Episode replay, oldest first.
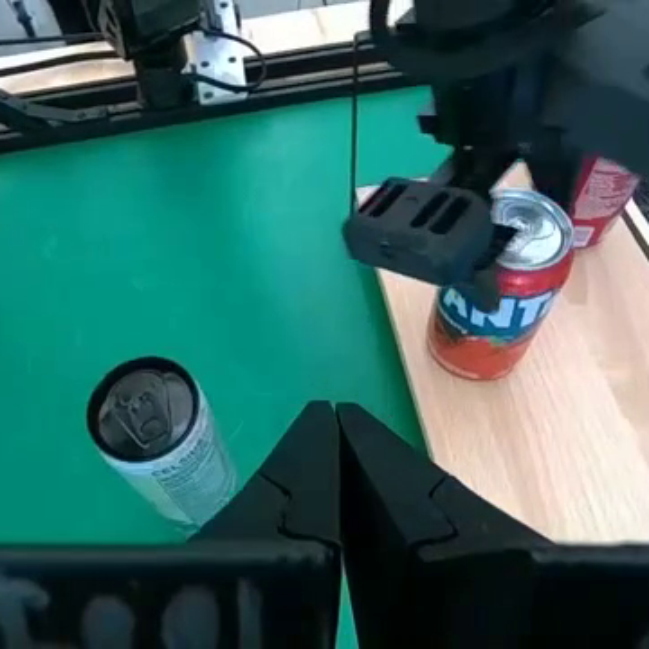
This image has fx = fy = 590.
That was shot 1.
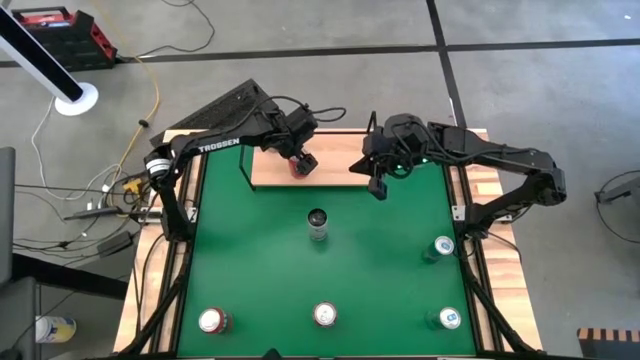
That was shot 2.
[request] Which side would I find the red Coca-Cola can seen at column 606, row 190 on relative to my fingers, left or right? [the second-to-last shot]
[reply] Right
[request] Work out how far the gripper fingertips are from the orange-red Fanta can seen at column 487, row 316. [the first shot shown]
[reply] About 23.2 centimetres
